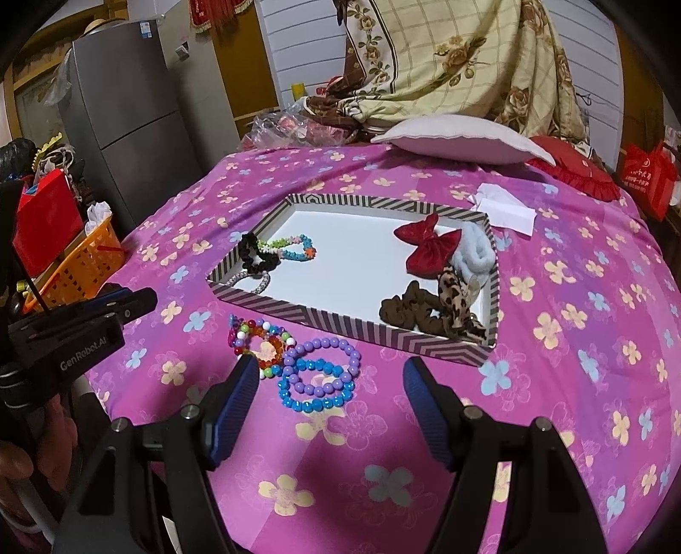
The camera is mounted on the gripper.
So how far away from us is pixel <535, 366> in this picture? Measure in inches. Number only.
Answer:
7.4
Looking at this photo, is pixel <130, 397> farther from the camera than pixel <310, 436>? Return a boolean.
Answer:
True
Could you estimate how far pixel <392, 99> is from the camera? Measure in inches. Number only.
Answer:
30.3
Does pixel <479, 191> or pixel <233, 503> sit farther from the camera?
Answer:
pixel <479, 191>
Guess how far pixel <483, 432> is from the lens. Measure in inches. Number only.
Answer:
2.4
how far pixel <310, 436> from pixel <479, 191>
Measure in inches. Number only.
Answer:
19.2
